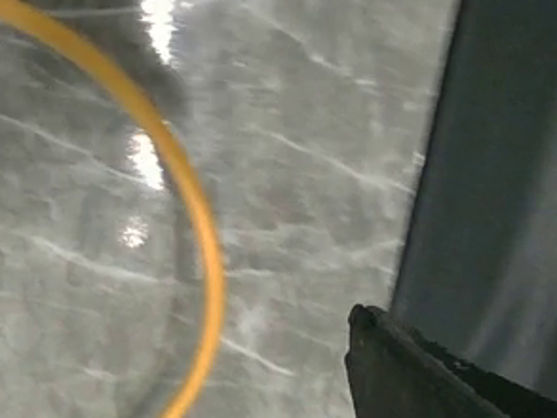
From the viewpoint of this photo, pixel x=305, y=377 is 260 mm away.
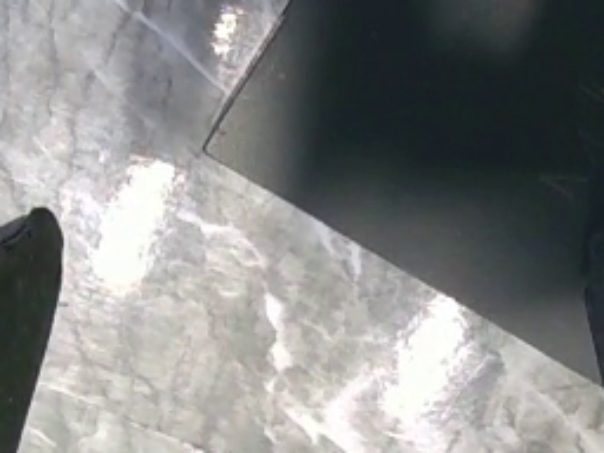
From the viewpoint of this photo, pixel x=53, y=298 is 153 mm away.
